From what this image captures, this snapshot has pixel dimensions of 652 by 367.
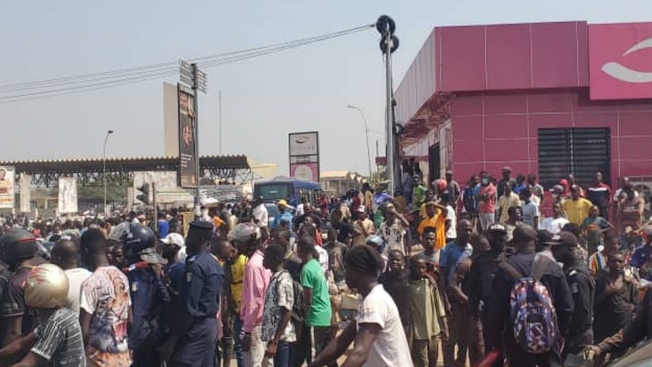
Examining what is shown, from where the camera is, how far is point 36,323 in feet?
16.2

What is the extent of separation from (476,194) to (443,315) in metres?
9.84

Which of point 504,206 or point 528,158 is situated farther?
point 528,158

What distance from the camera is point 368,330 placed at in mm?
4347

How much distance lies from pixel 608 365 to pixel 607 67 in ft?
62.6

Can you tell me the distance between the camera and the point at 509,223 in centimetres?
1581

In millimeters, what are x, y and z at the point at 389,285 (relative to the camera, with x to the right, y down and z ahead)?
(658, 1055, 7860)

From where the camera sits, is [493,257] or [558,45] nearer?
[493,257]

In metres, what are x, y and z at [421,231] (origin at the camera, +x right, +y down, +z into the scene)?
(1.50, 0.75, 11.95)

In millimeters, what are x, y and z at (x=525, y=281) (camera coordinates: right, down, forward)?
(1511, 744, 5790)

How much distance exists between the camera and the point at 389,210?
16390 mm

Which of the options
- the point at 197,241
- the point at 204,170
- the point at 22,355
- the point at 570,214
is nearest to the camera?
the point at 22,355

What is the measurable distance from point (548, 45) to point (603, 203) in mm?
5982

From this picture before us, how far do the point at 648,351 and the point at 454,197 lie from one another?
15850mm

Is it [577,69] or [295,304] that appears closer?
[295,304]

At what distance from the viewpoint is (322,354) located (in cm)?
468

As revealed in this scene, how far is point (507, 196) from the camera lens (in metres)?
16.6

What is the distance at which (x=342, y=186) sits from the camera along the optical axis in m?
74.6

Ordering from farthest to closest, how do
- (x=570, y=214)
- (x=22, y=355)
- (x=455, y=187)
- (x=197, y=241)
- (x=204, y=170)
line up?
(x=204, y=170)
(x=455, y=187)
(x=570, y=214)
(x=197, y=241)
(x=22, y=355)

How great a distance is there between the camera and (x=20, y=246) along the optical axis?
6.14m

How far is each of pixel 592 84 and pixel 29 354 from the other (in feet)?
63.6

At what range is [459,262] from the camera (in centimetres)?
885

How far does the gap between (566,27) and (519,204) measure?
7.45m
